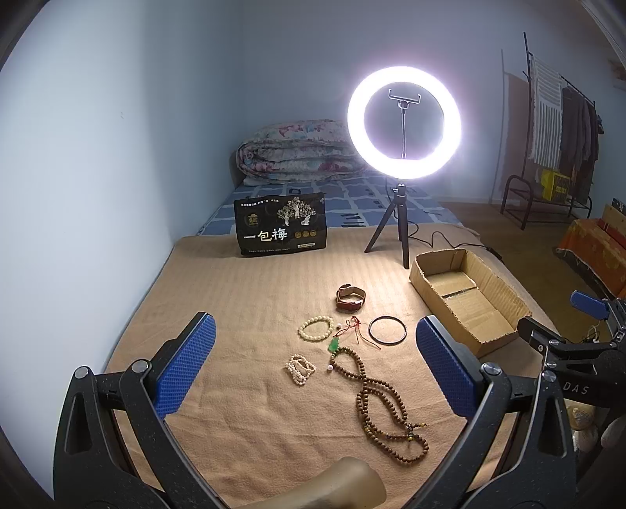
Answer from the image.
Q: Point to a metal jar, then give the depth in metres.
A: can't see any metal jar
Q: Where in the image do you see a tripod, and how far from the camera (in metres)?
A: (403, 125), 0.452 m
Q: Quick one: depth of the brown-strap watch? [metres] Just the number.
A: 0.484
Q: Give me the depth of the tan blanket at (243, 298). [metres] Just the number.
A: 0.489
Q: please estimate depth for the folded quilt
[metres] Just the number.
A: 1.195
